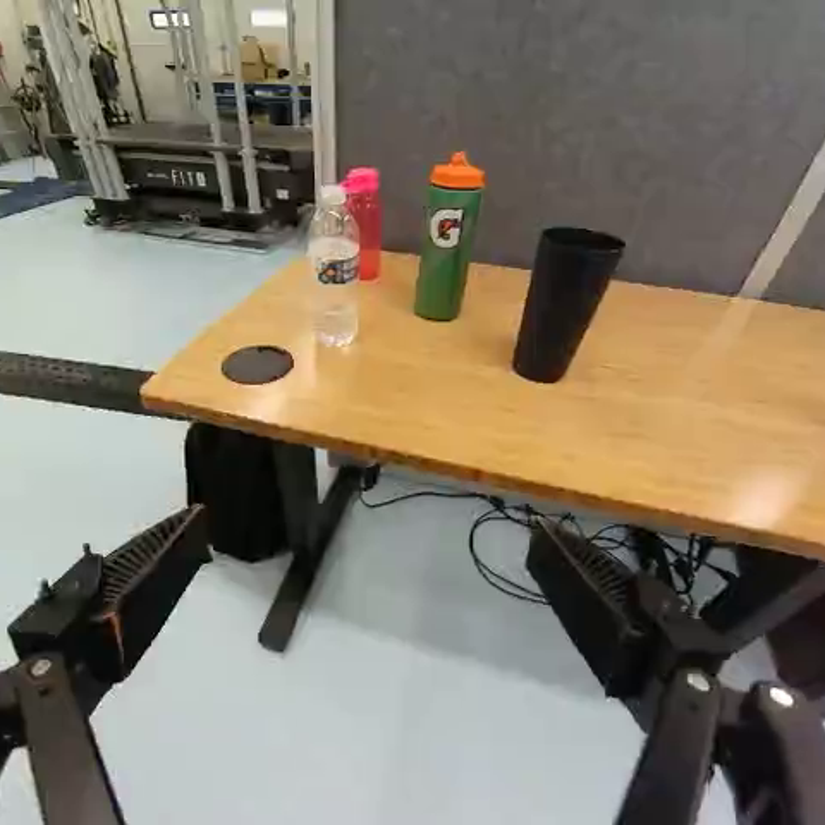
If a strip of tape covers one side edge of the picture far enough to hide the black tumbler at [578, 258] but not the pink bottle at [363, 181], which edge is it on: left or right? Answer: right
A rope from the camera is just long enough to reach the pink bottle at [363, 181]. Would it reach the black tumbler at [578, 258] too? Answer: yes
Towing the pink bottle at [363, 181] and the black tumbler at [578, 258] away from the lens together, is the black tumbler at [578, 258] the trailing one? Answer: yes
Sweeping across the picture rightward, which of the black tumbler at [578, 258] or the pink bottle at [363, 181] gets touched first? Answer: the pink bottle
